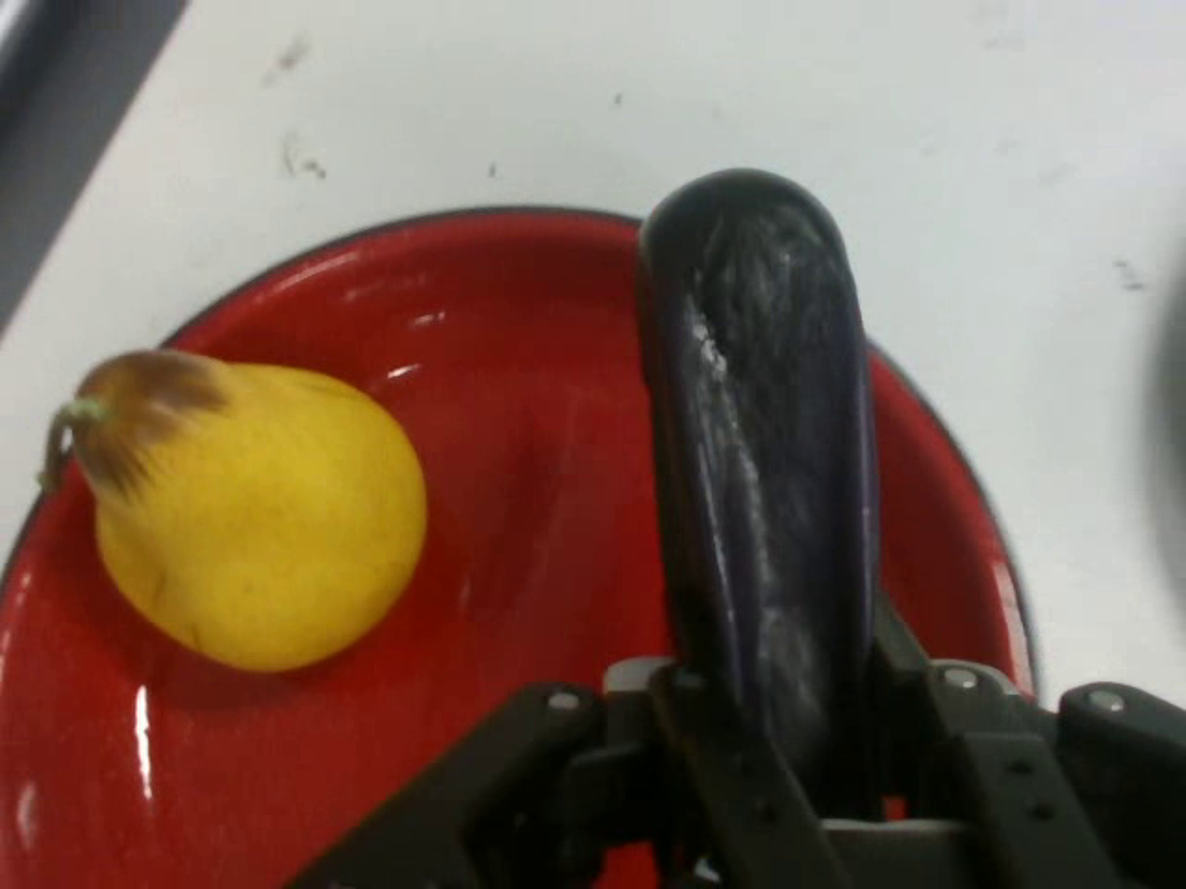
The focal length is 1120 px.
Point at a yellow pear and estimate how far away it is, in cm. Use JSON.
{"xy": [262, 510], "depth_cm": 25.6}
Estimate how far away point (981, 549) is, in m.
0.263
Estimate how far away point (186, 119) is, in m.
0.364
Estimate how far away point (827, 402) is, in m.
0.156
